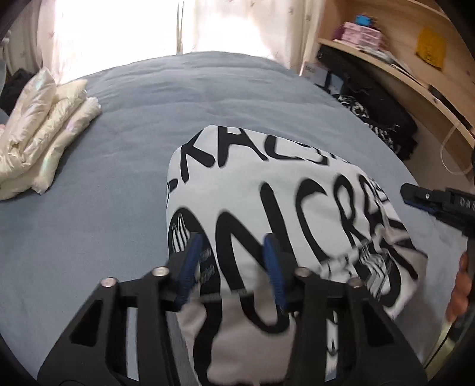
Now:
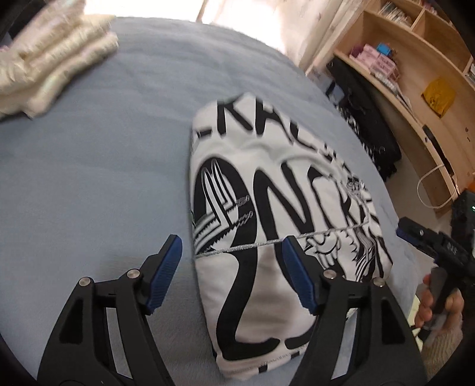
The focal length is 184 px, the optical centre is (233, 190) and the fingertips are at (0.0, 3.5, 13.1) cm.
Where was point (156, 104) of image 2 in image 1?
[139, 159]
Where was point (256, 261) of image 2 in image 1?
[221, 312]
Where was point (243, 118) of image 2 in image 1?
[205, 154]
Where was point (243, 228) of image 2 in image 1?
[207, 284]
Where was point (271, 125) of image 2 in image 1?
[237, 151]
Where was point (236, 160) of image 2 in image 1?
[199, 207]
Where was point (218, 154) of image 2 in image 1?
[182, 205]
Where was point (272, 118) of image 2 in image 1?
[238, 143]
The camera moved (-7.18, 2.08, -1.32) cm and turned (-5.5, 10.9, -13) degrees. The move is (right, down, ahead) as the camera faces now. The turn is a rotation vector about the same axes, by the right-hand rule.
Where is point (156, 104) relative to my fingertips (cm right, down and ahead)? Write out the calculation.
Same point in image 1: (139, 159)
Lens distortion: large, but it mostly cancels out here
Corrected for the turn = (139, 159) rotated by (5.5, -10.9, 13) degrees = (100, 107)
Parallax in x = 100 − 156 = -56 px
Pixels from centre = 100 − 233 = -133 px
Depth = (focal length × move right − pixels from centre × move ahead) ÷ parallax = (184 × (-7.18) − (-133) × (-1.32)) ÷ (-56) = (-1321.12 − 175.56) ÷ (-56) = -1496.68 ÷ (-56) = 26.7 cm
Right of the camera ≈ -13.2 cm
Down from the camera ≈ -14.5 cm
Offset = (right, down, depth) − fingertips = (-13.2, -14.5, 26.7) − (0.0, 3.5, 13.1) = (-13.2, -18.0, 13.6) cm
Between the fingers? no
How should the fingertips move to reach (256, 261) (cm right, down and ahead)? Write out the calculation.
Same point in image 1: (221, 312)
Lens distortion: large, but it mostly cancels out here
Corrected for the turn = (221, 312) rotated by (5.5, -10.9, 13) degrees = (162, 283)
Parallax in x = 162 − 256 = -94 px
Pixels from centre = 162 − 233 = -71 px
Depth = (focal length × move right − pixels from centre × move ahead) ÷ parallax = (184 × (-7.18) − (-71) × (-1.32)) ÷ (-94) = (-1321.12 − 93.72) ÷ (-94) = -1414.84 ÷ (-94) = 15.1 cm
Right of the camera ≈ 2.0 cm
Down from the camera ≈ 6.2 cm
Offset = (right, down, depth) − fingertips = (2.0, 6.2, 15.1) − (0.0, 3.5, 13.1) = (2.0, 2.7, 2.0) cm
Between the fingers? no
